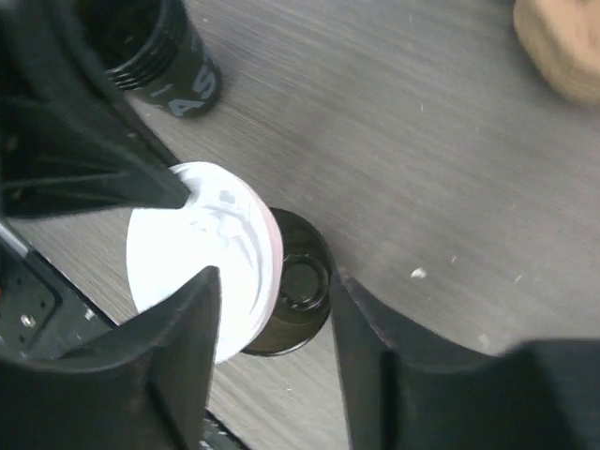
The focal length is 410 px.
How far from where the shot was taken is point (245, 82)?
0.370 metres

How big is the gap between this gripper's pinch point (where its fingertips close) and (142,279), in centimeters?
8.7

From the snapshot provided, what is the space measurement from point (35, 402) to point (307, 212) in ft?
0.981

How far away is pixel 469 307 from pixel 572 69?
16.5 cm

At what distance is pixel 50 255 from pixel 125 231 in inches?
3.58

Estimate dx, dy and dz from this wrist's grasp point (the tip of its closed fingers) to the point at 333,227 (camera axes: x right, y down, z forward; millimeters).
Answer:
(36, -18, 182)

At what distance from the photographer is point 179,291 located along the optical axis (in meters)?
0.117

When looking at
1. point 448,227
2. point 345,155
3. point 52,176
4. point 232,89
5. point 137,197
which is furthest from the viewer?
point 232,89

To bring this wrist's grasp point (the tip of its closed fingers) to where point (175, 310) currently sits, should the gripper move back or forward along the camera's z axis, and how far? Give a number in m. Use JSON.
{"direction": "back", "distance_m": 0.049}

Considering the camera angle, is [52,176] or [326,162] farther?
[326,162]

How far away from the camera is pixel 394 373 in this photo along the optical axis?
0.068 metres

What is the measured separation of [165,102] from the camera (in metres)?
0.320

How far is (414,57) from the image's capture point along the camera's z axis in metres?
0.336

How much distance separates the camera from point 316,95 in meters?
0.351

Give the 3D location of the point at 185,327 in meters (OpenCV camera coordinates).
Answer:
(-0.027, 0.024, 0.094)

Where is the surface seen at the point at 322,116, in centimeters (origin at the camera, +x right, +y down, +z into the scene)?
(1.9, -9.2, 34.7)

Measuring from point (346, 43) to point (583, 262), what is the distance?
249mm

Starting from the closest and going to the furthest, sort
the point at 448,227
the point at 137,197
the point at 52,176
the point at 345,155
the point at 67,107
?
the point at 67,107 → the point at 52,176 → the point at 137,197 → the point at 448,227 → the point at 345,155

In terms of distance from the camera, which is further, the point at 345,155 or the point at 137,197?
the point at 345,155

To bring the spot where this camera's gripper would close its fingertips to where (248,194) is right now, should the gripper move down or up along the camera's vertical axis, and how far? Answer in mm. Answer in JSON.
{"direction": "up", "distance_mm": 33}

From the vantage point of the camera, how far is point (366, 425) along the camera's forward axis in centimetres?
9.1

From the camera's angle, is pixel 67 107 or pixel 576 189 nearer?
pixel 67 107

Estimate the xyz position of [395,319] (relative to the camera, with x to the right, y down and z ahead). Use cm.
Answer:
(2.3, 2.3, 9.8)

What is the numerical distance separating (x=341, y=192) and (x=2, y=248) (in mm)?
350

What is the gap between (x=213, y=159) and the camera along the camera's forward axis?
1.201 ft

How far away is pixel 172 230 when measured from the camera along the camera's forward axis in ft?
0.651

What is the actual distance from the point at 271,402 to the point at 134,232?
19.4cm
